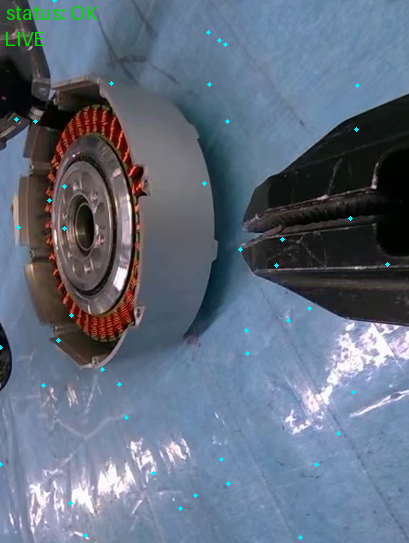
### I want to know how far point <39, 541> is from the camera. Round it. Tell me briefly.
It's roughly 32 cm from the lens.

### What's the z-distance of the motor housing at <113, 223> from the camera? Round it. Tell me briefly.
Looks like 13 cm.

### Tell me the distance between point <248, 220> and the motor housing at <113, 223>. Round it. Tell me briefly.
About 6 cm, straight-line.

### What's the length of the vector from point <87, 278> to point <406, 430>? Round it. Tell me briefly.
Just about 11 cm.

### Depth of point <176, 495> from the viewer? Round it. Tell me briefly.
The depth is 17 cm.

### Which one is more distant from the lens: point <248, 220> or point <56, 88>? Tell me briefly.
The more distant is point <56, 88>.

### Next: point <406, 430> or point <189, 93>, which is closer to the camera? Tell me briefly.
Looks like point <406, 430>.

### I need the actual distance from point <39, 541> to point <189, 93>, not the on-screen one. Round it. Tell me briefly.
34 cm

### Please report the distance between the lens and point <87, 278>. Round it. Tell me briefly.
Point <87, 278> sits about 15 cm away.

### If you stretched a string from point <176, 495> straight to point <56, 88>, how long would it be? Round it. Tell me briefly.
roughly 16 cm

